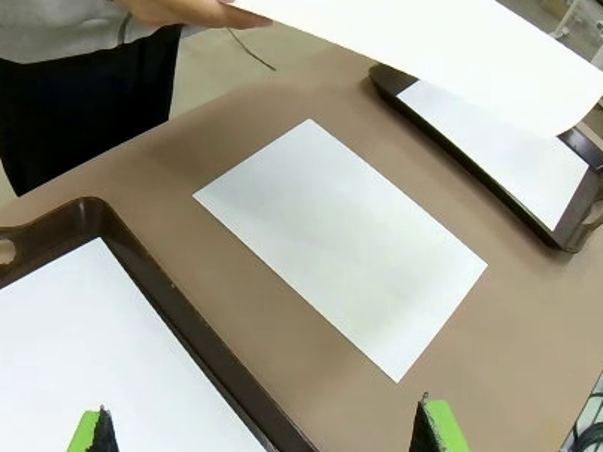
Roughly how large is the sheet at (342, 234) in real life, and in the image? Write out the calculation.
Real size: about 29.5 cm
Edge pixels: (255, 154), (442, 325)
Size in the image = sqrt((442 - 255)^2 + (325 - 154)^2) = 253 px
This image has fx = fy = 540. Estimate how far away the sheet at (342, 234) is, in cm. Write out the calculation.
Depth = focal length * real size / size in the image = 540 * 29.5 / 253 = 63.0 cm
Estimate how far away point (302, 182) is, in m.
0.629
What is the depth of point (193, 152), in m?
0.625
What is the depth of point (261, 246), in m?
0.571
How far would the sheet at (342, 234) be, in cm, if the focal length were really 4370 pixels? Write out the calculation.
Depth = focal length * real size / size in the image = 4370 * 29.5 / 253 = 509.5 cm
